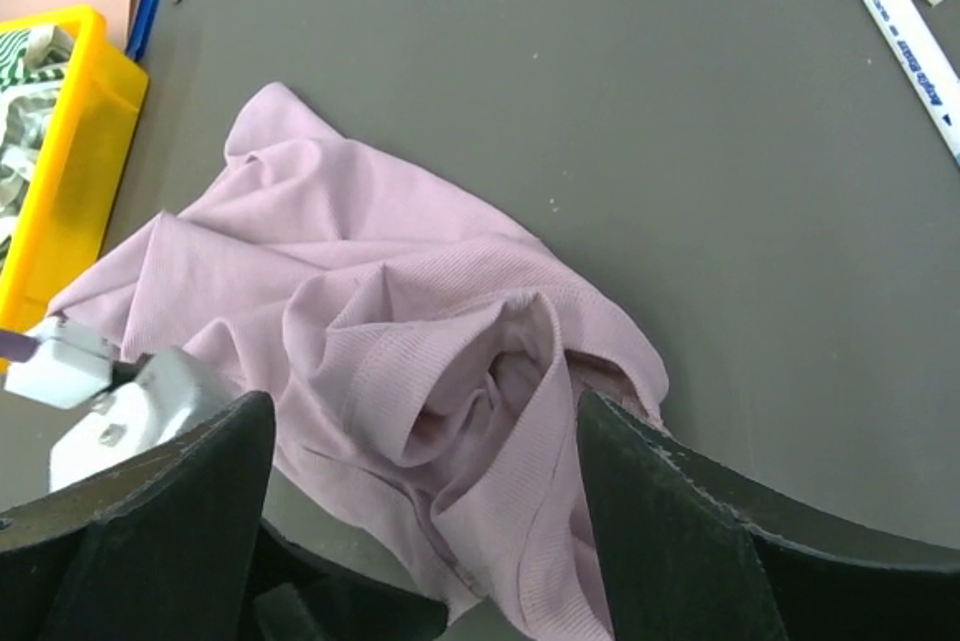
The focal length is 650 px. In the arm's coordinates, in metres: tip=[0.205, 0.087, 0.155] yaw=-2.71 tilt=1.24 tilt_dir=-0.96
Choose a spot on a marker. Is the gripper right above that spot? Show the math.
Marker: at (912, 45)
Spot straight below the gripper: (579, 463)
Gap right in the picture ≈ 0.147 m
Gap up in the picture ≈ 0.154 m
Picture right, in the arm's axes = (cos(yaw), sin(yaw)) = (cos(-2.71), sin(-2.71)) = (-0.908, -0.418)
Picture up, in the arm's axes = (-sin(yaw), cos(yaw)) = (0.418, -0.908)
Move = gap right * picture right + gap up * picture up = 0.147 * (-0.908, -0.418) + 0.154 * (0.418, -0.908) = (-0.069, -0.201) m
New position = tip + move = (0.205, 0.087) + (-0.069, -0.201) = (0.136, -0.114) m
Distance to move = sqrt((-0.069)^2 + (-0.201)^2) = 0.213 m
Lined up (within 0.02 m)? 0.213 >= 0.02, so no
